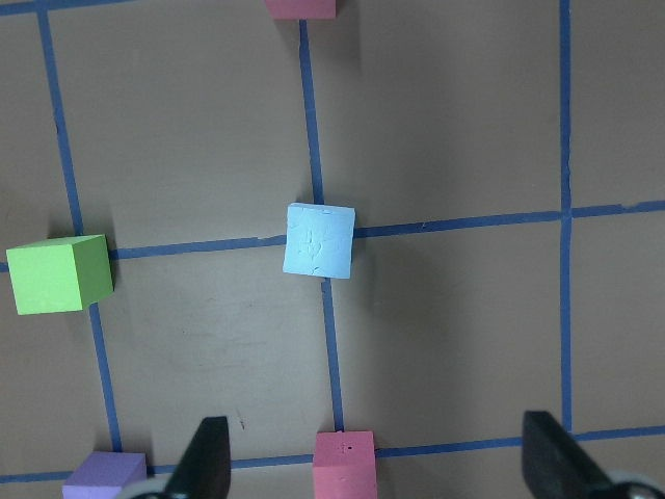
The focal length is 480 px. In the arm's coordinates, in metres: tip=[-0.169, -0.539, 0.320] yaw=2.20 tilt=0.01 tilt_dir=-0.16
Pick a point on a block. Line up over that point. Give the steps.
Block: at (60, 274)
Spot straight below the gripper: (352, 270)
Offset right in the picture ~ -0.256 m
Offset up in the picture ~ 0.011 m
Picture right, in the arm's axes = (cos(yaw), sin(yaw)) = (cos(2.20), sin(2.20)) = (-0.589, 0.808)
Picture up, in the arm's axes = (-sin(yaw), cos(yaw)) = (-0.808, -0.589)
Move = offset right * picture right + offset up * picture up = -0.256 * (-0.589, 0.808) + 0.011 * (-0.808, -0.589) = (0.142, -0.213) m
Target = tip + move = (-0.169, -0.539) + (0.142, -0.213) = (-0.027, -0.752) m
Distance to move = sqrt(0.142**2 + (-0.213)**2) = 0.256 m
Lined up before the move (within 0.02 m)? 0.256 >= 0.02, so no
